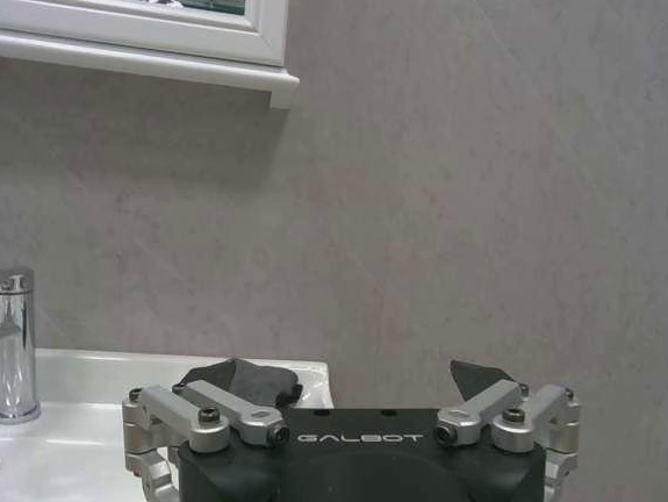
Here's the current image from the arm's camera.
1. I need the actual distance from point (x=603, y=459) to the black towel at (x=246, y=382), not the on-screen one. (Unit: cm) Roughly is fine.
approx. 67 centimetres
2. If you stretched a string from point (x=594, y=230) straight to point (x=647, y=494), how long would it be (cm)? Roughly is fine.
approx. 52 centimetres
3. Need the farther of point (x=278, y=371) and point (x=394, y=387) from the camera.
point (x=394, y=387)
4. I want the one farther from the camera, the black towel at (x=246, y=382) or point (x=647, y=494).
point (x=647, y=494)
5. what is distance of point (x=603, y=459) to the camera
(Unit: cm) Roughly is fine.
approx. 82 centimetres
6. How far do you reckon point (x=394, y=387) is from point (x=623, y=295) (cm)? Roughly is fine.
approx. 42 centimetres
